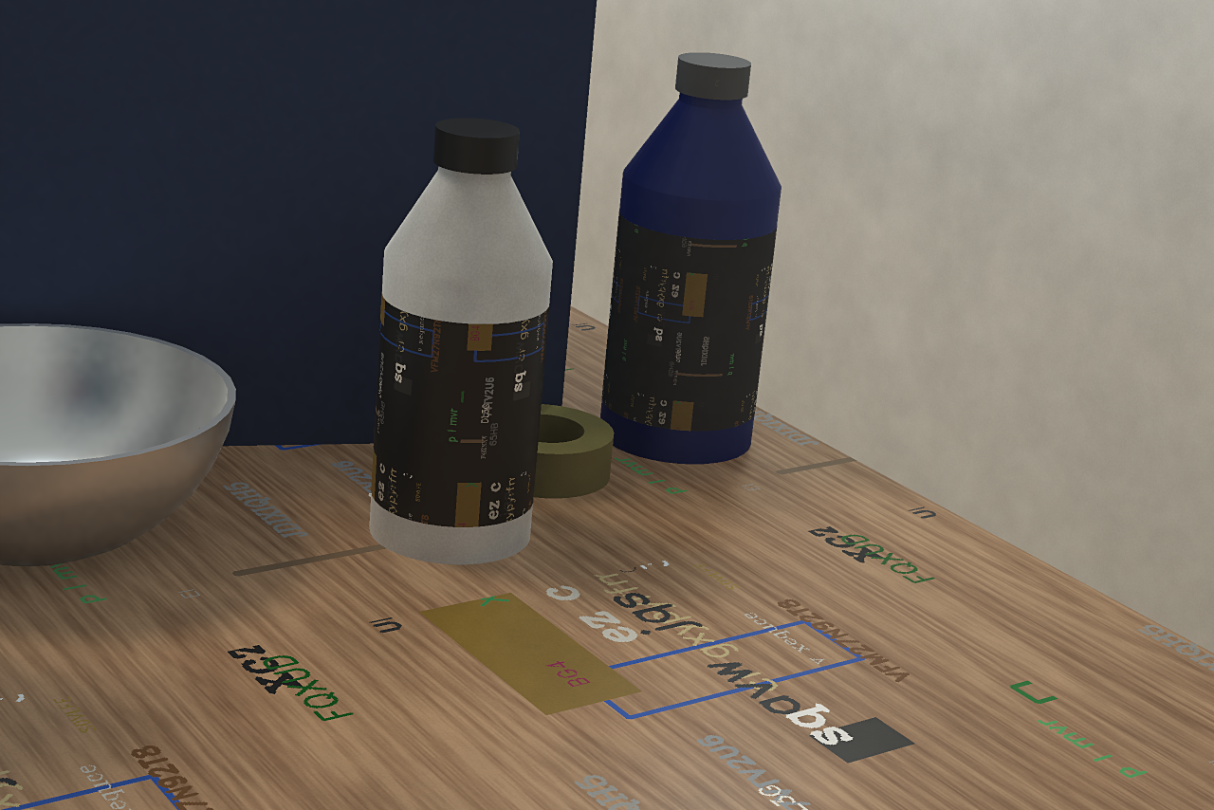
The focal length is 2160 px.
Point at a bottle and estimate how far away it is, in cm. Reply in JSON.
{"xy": [461, 358], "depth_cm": 76.4}
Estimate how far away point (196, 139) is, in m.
0.832
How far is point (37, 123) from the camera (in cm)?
81.4
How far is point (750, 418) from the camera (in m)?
0.920
